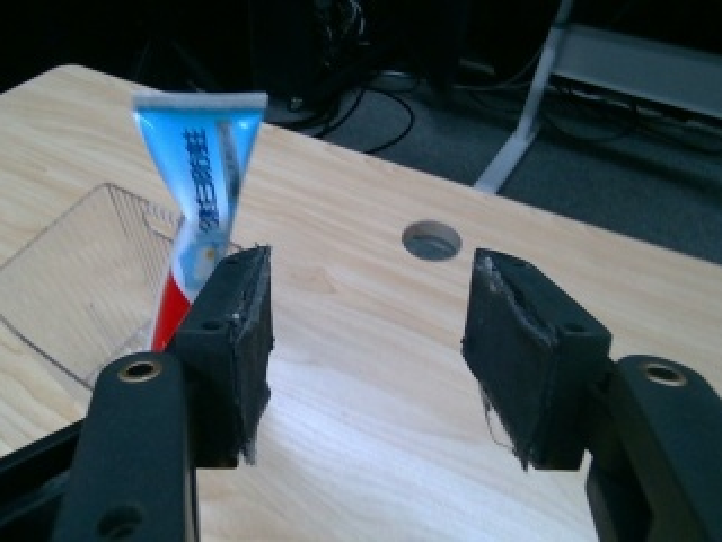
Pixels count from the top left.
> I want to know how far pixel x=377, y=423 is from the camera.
About 30.6 cm.
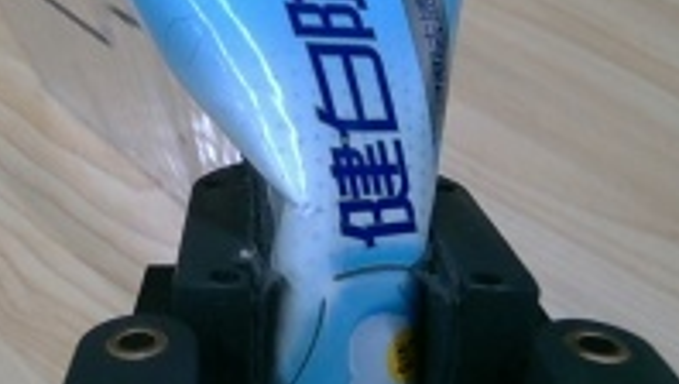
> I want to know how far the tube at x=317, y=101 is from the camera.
About 8.4 cm.
